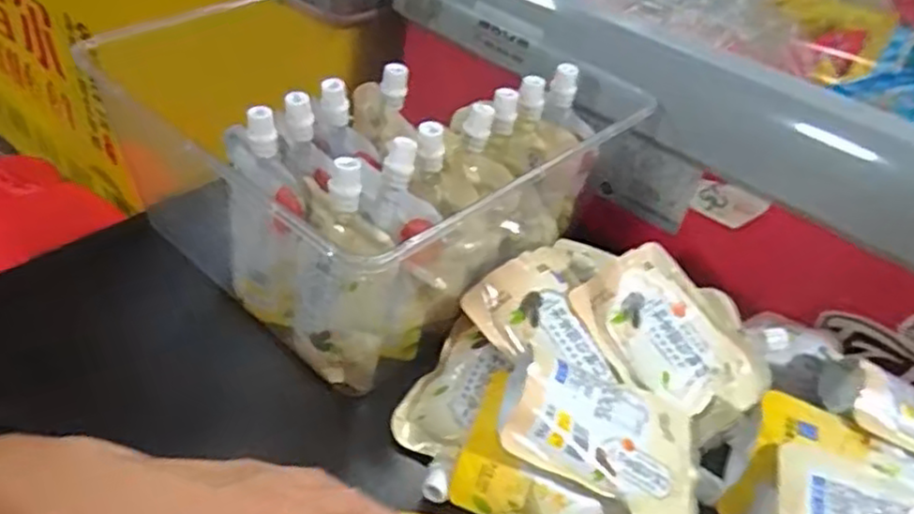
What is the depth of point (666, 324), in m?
0.451
